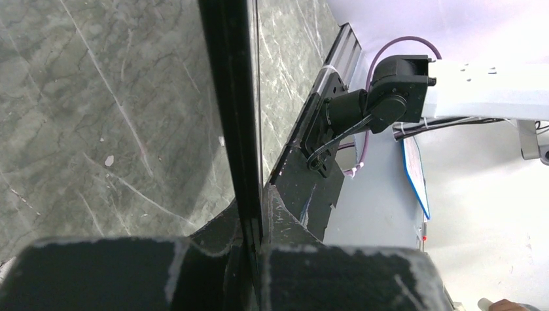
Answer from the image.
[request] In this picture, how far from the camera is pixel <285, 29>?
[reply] Close to 16.3 inches.
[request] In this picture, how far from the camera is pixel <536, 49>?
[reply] Close to 20.7 inches.
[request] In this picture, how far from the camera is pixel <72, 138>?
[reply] Close to 7.2 inches.
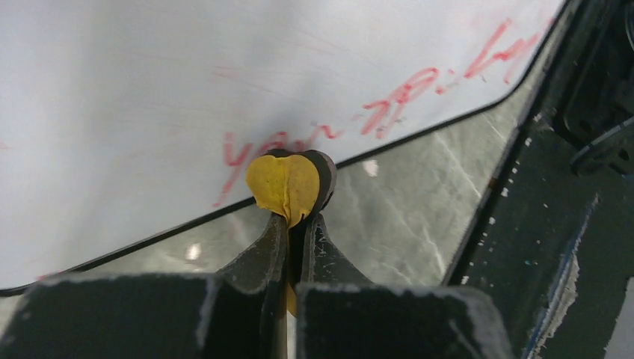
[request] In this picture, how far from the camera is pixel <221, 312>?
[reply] Close to 1.4 inches.
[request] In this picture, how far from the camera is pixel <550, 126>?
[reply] Close to 8.4 inches.
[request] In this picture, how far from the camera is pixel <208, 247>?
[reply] Close to 6.5 inches.
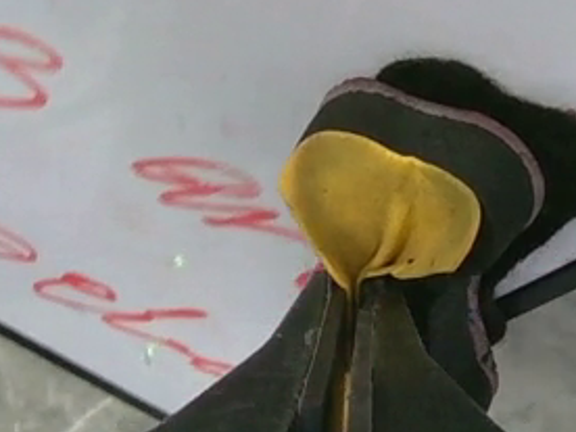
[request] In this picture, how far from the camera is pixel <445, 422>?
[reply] Close to 3.4 inches.
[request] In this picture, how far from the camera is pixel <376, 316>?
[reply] Close to 4.7 inches.
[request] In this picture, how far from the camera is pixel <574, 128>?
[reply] Close to 5.5 inches.
